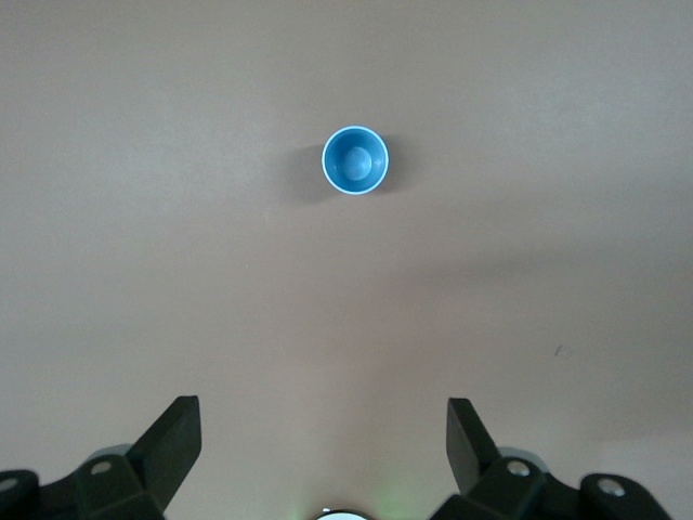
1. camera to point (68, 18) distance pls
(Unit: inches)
21.8in.
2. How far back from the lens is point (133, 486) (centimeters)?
It's roughly 10.5cm from the lens.
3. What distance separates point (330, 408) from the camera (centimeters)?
About 66.9cm from the camera.
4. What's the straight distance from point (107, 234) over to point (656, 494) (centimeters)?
The distance is about 98.4cm.
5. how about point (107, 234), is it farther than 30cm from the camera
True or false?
true
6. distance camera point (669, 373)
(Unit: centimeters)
Roughly 66.7cm from the viewpoint.
